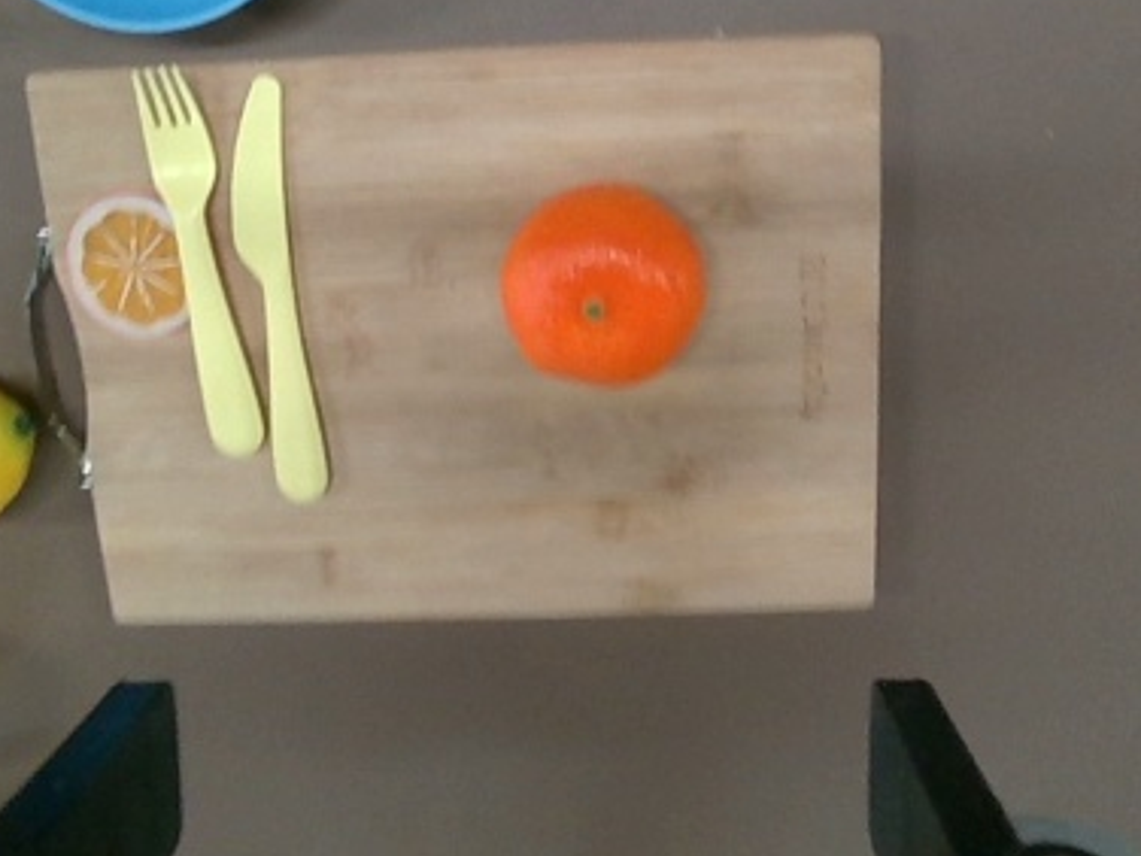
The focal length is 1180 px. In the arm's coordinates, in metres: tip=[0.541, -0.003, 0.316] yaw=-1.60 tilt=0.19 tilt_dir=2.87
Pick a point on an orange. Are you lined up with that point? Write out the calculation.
Orange: at (599, 283)
Going straight down, the gripper lands at: (603, 239)
Error right in the image ≈ -0.002 m
Error up in the image ≈ -0.015 m
Image right, in the arm's axes = (cos(yaw), sin(yaw)) = (cos(-1.60), sin(-1.60)) = (-0.029, -1.000)
Image up, in the arm's axes = (-sin(yaw), cos(yaw)) = (1.000, -0.029)
Move = error right * image right + error up * image up = -0.002 * (-0.029, -1.000) + (-0.015) * (1.000, -0.029) = (-0.015, 0.002) m
New position = tip + move = (0.541, -0.003) + (-0.015, 0.002) = (0.526, -0.001) m
Length of the move = sqrt((-0.015)^2 + 0.002^2) = 0.015 m
Lined up (within 0.02 m)? 0.015 < 0.02, so yes
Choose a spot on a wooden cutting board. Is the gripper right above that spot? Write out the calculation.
Wooden cutting board: at (487, 526)
Going straight down, the gripper lands at: (603, 239)
Error right in the image ≈ -0.054 m
Error up in the image ≈ -0.135 m
Image right, in the arm's axes = (cos(yaw), sin(yaw)) = (cos(-1.60), sin(-1.60)) = (-0.029, -1.000)
Image up, in the arm's axes = (-sin(yaw), cos(yaw)) = (1.000, -0.029)
Move = error right * image right + error up * image up = -0.054 * (-0.029, -1.000) + (-0.135) * (1.000, -0.029) = (-0.133, 0.058) m
New position = tip + move = (0.541, -0.003) + (-0.133, 0.058) = (0.408, 0.055) m
Length of the move = sqrt((-0.133)^2 + 0.058^2) = 0.145 m
Lined up (within 0.02 m)? 0.145 >= 0.02, so no
